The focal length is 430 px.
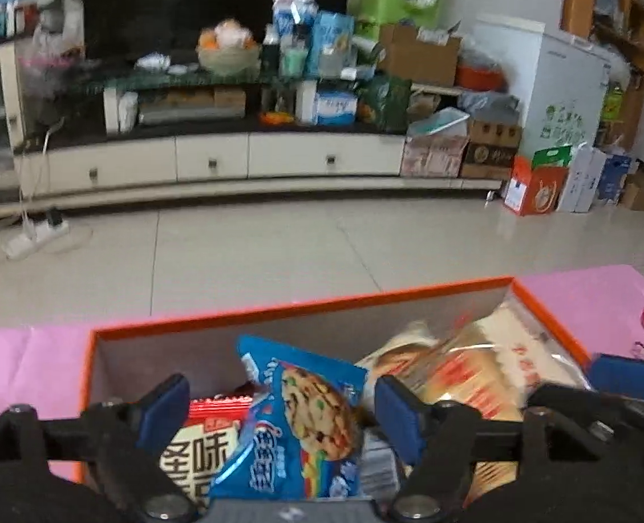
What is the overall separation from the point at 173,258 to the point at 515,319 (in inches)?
41.91

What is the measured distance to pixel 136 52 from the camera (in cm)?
135.4

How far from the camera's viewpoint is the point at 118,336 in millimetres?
211

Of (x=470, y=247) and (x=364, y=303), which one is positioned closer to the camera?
(x=364, y=303)

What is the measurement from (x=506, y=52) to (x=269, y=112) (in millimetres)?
1100

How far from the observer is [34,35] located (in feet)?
3.675

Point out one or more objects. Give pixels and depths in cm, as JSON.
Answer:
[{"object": "blue cookie packet", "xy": [302, 425], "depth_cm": 17.5}]

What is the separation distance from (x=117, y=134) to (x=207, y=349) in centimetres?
126.4

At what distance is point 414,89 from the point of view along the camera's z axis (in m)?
1.498

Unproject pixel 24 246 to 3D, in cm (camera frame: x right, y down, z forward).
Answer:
(-93.5, -5.7, 110.1)

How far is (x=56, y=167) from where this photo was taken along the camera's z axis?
1182mm

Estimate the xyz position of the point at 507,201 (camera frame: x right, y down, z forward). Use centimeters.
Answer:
(81.6, -26.9, 172.8)

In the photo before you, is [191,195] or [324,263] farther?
[191,195]

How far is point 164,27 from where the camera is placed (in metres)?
1.334

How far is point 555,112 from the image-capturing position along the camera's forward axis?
160.7 cm

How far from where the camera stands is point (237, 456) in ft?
0.501

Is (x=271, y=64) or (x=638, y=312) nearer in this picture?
(x=638, y=312)

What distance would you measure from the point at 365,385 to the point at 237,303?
0.860m
